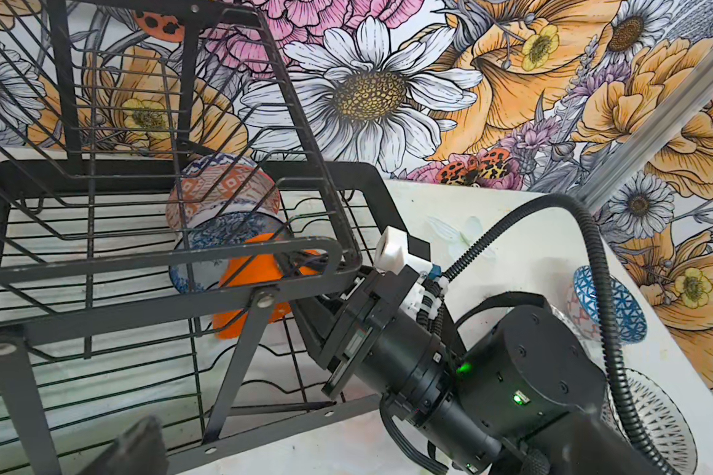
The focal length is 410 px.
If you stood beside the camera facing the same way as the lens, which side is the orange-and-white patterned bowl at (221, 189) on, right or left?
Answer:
left
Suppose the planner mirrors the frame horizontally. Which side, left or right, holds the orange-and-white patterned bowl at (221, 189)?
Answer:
right
